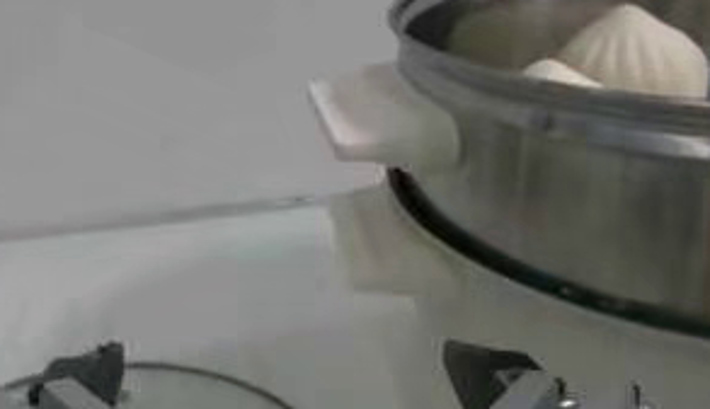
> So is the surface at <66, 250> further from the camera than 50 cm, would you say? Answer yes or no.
Yes.
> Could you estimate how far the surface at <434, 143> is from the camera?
29.6 cm.
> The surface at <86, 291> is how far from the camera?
56.8 cm.
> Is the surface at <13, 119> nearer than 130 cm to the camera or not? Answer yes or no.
Yes.
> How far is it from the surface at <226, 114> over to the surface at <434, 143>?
38.4 cm.
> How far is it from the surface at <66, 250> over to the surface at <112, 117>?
11.5 cm.
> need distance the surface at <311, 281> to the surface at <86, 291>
16.6 cm.
